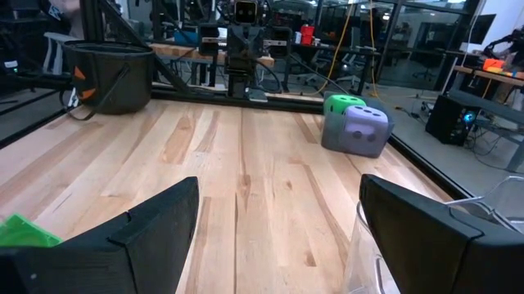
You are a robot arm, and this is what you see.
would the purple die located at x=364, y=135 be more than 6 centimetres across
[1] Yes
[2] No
[1]
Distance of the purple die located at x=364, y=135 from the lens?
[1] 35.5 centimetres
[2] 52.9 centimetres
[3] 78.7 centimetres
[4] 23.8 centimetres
[2]
